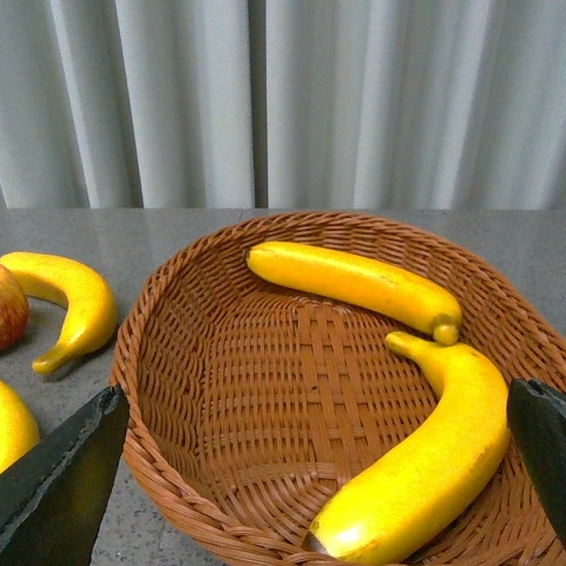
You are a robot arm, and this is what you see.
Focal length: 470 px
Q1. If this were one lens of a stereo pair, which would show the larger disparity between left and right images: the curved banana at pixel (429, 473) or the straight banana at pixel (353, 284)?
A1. the curved banana

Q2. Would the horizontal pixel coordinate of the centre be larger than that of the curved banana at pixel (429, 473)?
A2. no

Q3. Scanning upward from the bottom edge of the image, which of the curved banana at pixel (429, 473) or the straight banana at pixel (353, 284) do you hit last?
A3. the straight banana

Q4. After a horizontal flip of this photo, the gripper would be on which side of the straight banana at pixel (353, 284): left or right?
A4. right

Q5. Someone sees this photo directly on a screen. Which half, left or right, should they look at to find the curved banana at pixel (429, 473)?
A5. right

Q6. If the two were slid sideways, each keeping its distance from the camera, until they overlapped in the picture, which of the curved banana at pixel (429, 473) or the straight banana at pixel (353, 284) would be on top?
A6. the curved banana

